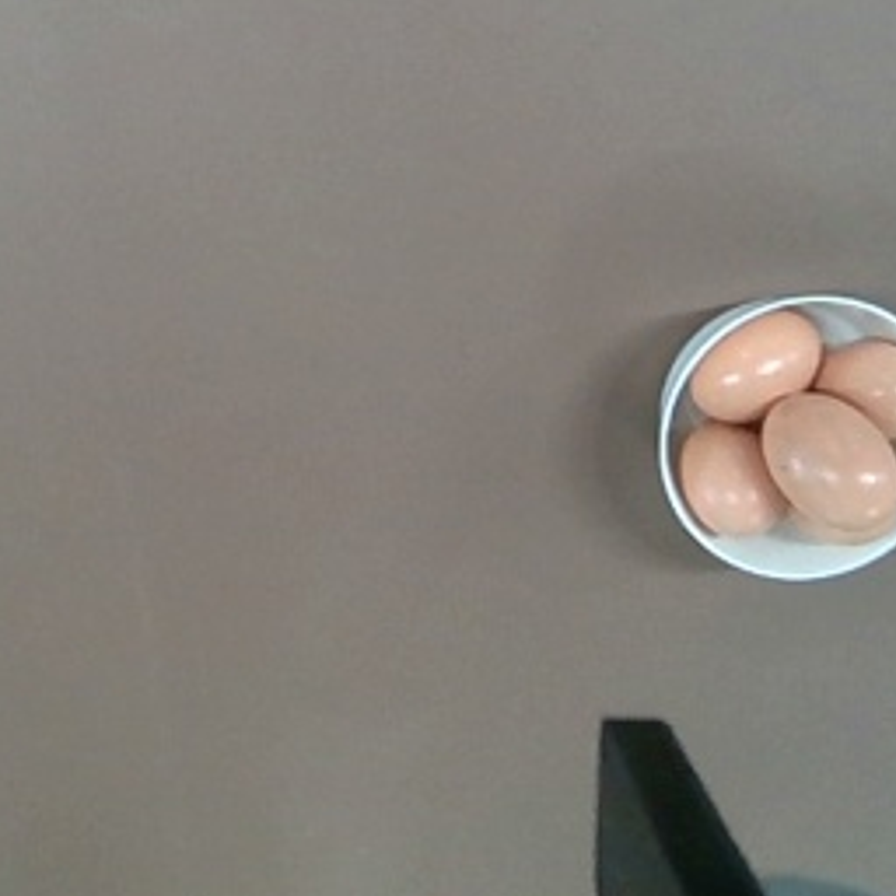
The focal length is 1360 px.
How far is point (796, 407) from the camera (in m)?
0.528
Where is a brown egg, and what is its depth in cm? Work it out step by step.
Position in the image: (764, 362)
Edges: (699, 402), (818, 329)
Size in pixels = √((818 - 699)² + (402 - 329)²) = 140 px
Physical size ≈ 5.7 cm
Depth = focal length · physical size / size in pixels = 1360 · 5.7 / 140 = 55.4 cm
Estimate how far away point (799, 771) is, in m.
0.613
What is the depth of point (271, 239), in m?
0.567
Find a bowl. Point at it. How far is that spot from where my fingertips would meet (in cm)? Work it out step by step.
Where the fingertips would meet: pixel (213, 747), depth ≈ 16.4 cm
Bowl: pixel (778, 554), depth ≈ 54.3 cm
Forward = object depth - fingertip depth = 54.3 - 16.4 = 37.9 cm
Right of the fingertips ≈ 20.2 cm
Down from the fingertips ≈ 6.1 cm
Straight-line distance = √(forward² + right² + down²) = √(37.9² + 20.2² + 6.1²) = 43.4 cm
